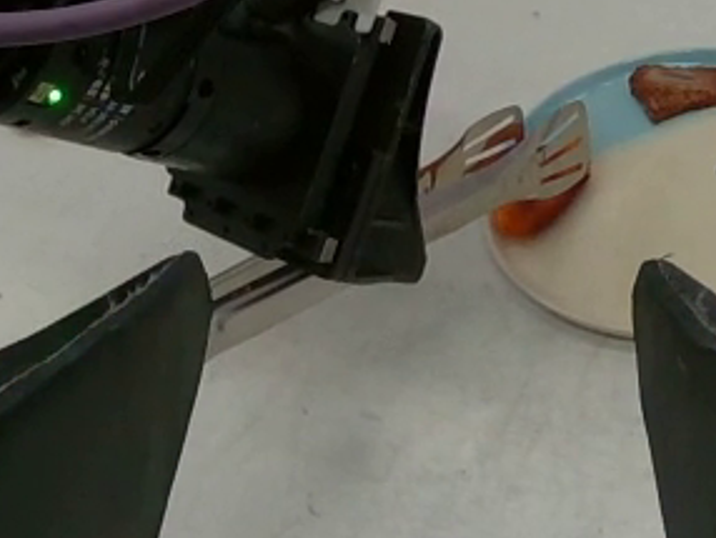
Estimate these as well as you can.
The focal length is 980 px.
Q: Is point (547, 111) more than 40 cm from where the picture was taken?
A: yes
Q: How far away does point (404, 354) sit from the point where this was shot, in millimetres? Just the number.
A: 520
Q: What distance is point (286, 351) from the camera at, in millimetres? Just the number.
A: 552
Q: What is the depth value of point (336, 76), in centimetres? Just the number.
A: 33.6
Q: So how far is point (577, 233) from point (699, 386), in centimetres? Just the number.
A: 41.8
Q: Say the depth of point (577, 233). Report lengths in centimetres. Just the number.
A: 51.9
